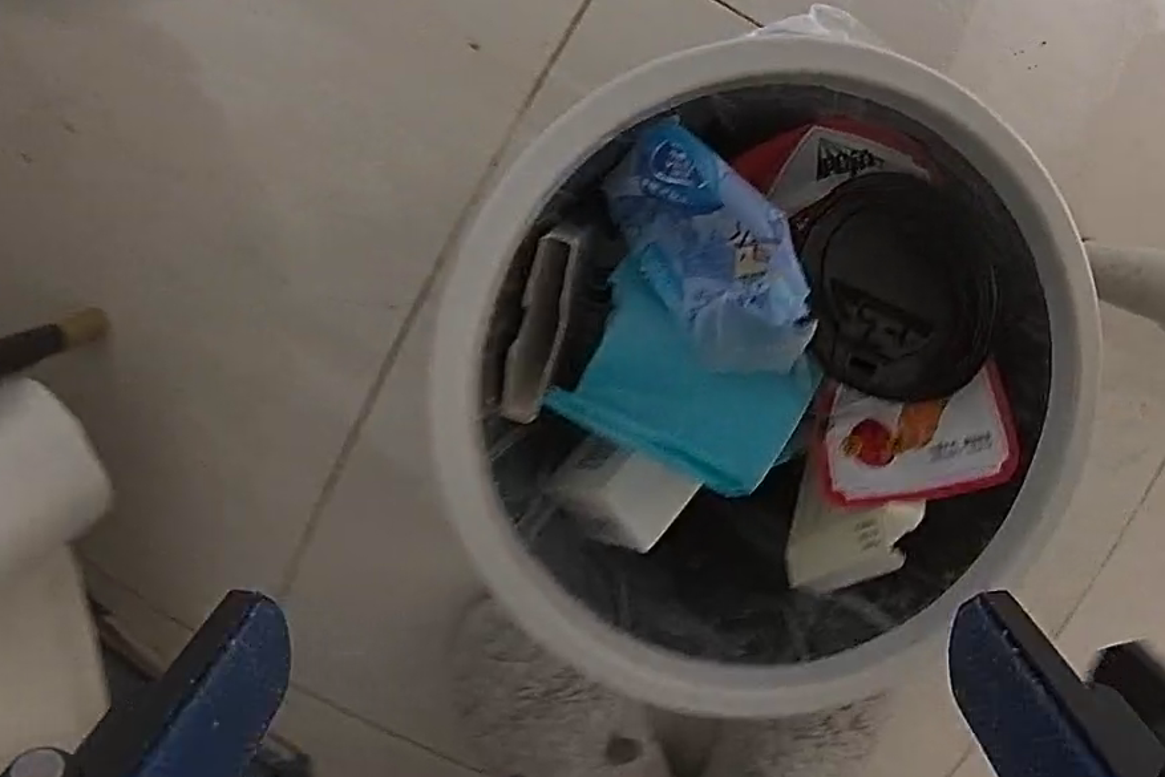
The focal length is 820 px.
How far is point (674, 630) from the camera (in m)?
0.310
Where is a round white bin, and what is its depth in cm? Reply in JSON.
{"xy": [460, 373], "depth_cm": 26.0}
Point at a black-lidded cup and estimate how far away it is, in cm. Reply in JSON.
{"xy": [898, 294], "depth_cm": 30.4}
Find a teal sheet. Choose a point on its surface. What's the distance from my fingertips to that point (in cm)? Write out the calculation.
Where the fingertips would meet: pixel (613, 571), depth ≈ 13.1 cm
Teal sheet: pixel (675, 401), depth ≈ 30.0 cm
Ahead = object depth − fingertip depth = 30.0 − 13.1 = 16.9 cm
Right of the fingertips ≈ 2.2 cm
Down from the fingertips ≈ -1.9 cm
Distance = √(ahead² + right² + down²) = √(16.9² + 2.2² + (-1.9)²) = 17.1 cm
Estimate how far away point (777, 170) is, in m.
0.305
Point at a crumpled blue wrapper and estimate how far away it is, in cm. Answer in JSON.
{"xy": [715, 254], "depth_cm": 26.9}
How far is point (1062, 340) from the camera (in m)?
0.280
